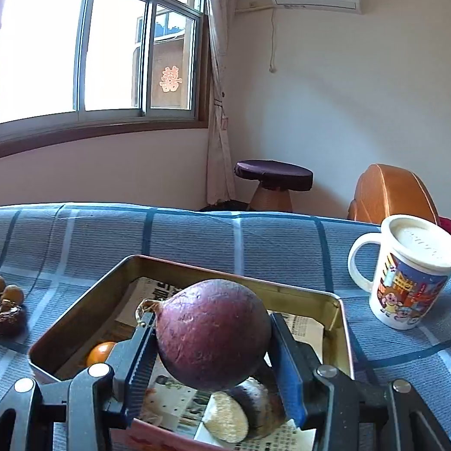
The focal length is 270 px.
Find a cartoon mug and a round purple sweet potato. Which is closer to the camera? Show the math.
Cartoon mug: at (419, 256), depth ≈ 18.1 cm
Round purple sweet potato: at (213, 330), depth ≈ 9.0 cm
Compare the depths: 9.0 < 18.1
Closer: round purple sweet potato
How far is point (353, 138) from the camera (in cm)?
187.3
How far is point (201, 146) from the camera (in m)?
2.145
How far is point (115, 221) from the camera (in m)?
0.306
